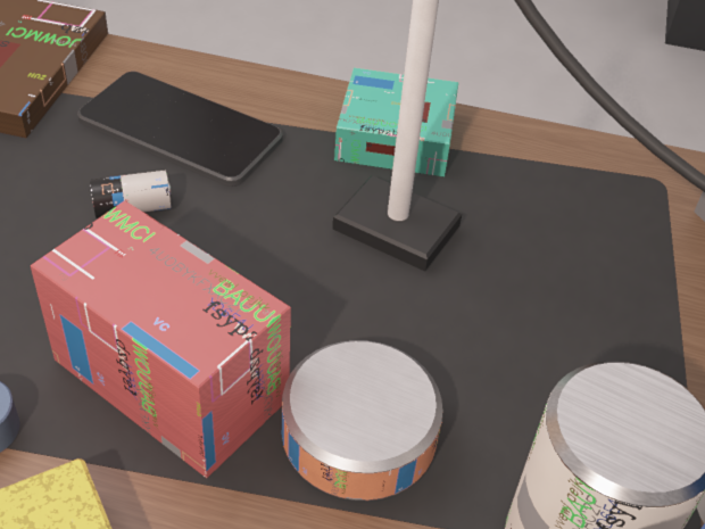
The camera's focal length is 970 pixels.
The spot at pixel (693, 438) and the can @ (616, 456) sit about 1.4 inches from each other.
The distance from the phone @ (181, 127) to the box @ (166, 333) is 10.4 inches.
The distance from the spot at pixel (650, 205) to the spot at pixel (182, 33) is 70.7 inches.
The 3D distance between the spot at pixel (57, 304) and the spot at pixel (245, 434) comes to 4.8 inches.
